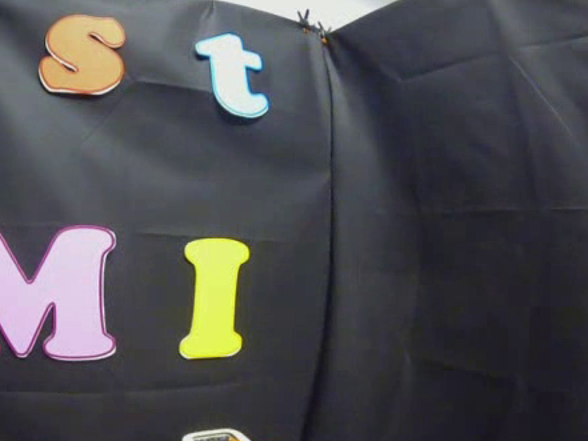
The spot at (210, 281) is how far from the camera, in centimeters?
94.9 cm or so.
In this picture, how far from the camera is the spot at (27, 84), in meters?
The depth is 0.764 m.
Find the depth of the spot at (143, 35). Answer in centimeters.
Looks like 95.4 cm.
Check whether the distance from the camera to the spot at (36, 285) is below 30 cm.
No.
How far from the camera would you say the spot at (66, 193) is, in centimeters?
78.3 cm, roughly.
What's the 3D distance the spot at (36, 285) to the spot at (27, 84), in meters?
About 0.514 m.
